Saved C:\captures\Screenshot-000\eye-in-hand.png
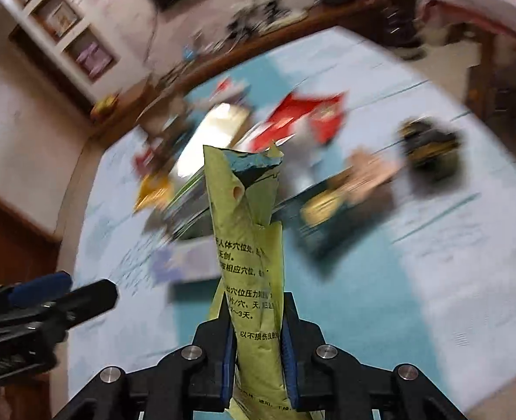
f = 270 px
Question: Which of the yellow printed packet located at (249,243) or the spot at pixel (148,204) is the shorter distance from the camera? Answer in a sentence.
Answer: Between the yellow printed packet located at (249,243) and the spot at pixel (148,204), the one closer to the camera is the yellow printed packet located at (249,243).

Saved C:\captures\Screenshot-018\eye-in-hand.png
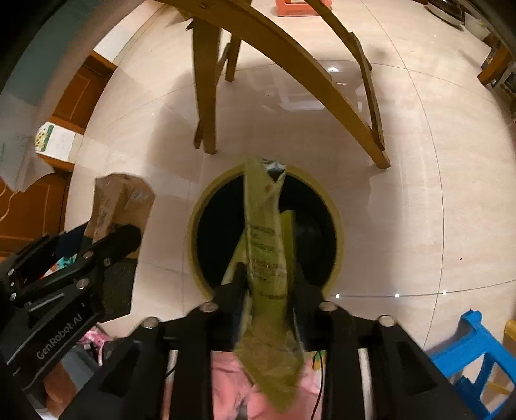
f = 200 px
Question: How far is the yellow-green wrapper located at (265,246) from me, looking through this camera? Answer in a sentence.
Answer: Seen from the camera, the yellow-green wrapper located at (265,246) lies at a depth of 0.10m.

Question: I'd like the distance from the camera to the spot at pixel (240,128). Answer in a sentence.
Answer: The estimated depth of the spot at pixel (240,128) from the camera is 0.56m.

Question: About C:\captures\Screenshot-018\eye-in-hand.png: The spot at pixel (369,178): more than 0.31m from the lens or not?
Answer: yes

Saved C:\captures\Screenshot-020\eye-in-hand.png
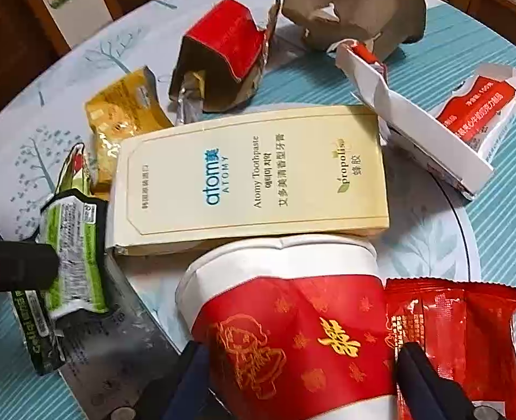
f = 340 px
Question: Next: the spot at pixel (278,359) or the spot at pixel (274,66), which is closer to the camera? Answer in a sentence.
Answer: Out of the spot at pixel (278,359) and the spot at pixel (274,66), closest to the camera is the spot at pixel (278,359).

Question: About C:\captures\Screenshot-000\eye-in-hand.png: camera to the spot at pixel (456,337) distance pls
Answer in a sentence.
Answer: The range from the camera to the spot at pixel (456,337) is 0.12m.

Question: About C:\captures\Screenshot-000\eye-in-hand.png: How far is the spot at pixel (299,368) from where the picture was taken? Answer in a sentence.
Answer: The camera is separated from the spot at pixel (299,368) by 0.07m.

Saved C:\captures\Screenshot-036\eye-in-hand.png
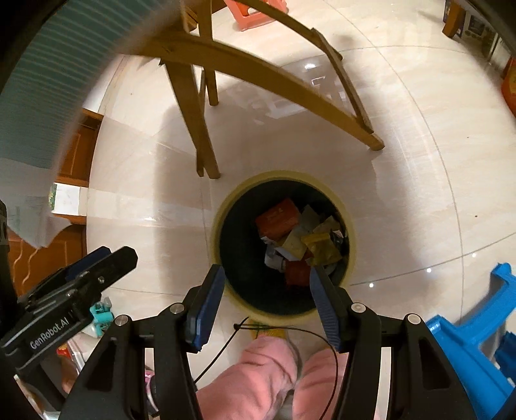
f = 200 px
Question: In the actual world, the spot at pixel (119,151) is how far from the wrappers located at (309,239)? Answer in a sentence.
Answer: The direct distance between the spot at pixel (119,151) and the wrappers located at (309,239) works out to 1.39m.

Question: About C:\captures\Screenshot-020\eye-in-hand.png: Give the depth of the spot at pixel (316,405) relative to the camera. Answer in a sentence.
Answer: The range from the camera to the spot at pixel (316,405) is 0.08m.

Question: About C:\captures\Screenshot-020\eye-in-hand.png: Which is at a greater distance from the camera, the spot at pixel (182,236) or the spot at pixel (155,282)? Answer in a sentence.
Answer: When the spot at pixel (182,236) and the spot at pixel (155,282) are compared by camera distance, the farther is the spot at pixel (155,282).

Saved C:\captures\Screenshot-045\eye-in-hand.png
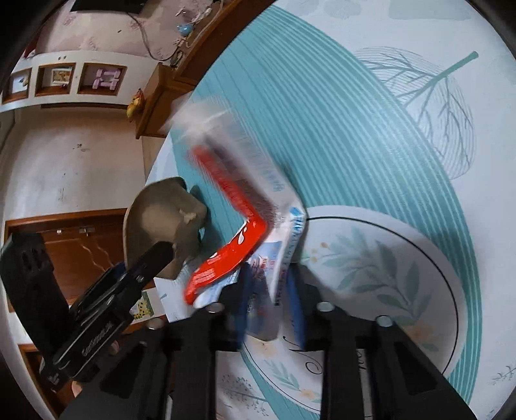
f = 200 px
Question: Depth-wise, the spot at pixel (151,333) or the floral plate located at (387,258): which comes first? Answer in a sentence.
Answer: Weighing the spot at pixel (151,333) against the floral plate located at (387,258) for camera distance, the nearer is the spot at pixel (151,333).

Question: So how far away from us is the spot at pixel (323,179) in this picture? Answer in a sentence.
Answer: In camera coordinates, the spot at pixel (323,179) has a depth of 0.11m.

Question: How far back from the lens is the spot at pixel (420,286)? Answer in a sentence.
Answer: The distance between the lens and the spot at pixel (420,286) is 0.08m.

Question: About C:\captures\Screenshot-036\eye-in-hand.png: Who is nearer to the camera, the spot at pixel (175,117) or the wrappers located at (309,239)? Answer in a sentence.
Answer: Between the spot at pixel (175,117) and the wrappers located at (309,239), the one that comes first in depth is the wrappers located at (309,239).

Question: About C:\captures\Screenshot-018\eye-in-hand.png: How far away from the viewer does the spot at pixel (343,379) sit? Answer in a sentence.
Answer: The estimated depth of the spot at pixel (343,379) from the camera is 0.04m.

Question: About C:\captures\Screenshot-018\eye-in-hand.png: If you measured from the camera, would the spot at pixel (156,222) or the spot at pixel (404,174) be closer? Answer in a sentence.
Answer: Between the spot at pixel (156,222) and the spot at pixel (404,174), the one closer to the camera is the spot at pixel (404,174).

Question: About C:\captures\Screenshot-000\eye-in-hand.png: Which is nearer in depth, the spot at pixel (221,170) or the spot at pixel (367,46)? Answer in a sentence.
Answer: Weighing the spot at pixel (221,170) against the spot at pixel (367,46) for camera distance, the nearer is the spot at pixel (221,170).

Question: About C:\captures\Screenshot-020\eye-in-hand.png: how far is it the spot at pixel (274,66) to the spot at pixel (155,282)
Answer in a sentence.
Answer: The vector from the spot at pixel (274,66) to the spot at pixel (155,282) has a length of 0.15m.

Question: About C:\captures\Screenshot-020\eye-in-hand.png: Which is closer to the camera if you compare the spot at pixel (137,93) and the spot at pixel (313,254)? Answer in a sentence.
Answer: Between the spot at pixel (137,93) and the spot at pixel (313,254), the lens is nearest to the spot at pixel (313,254).

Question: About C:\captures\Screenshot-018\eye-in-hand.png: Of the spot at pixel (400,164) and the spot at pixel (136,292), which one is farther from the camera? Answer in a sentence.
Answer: Ranking the spot at pixel (136,292) and the spot at pixel (400,164) by depth, the farther comes out as the spot at pixel (136,292).

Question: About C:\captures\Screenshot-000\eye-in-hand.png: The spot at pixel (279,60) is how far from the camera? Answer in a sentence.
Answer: The distance between the lens and the spot at pixel (279,60) is 0.38m.

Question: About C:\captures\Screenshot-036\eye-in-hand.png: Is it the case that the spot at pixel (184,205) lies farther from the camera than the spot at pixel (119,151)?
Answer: no

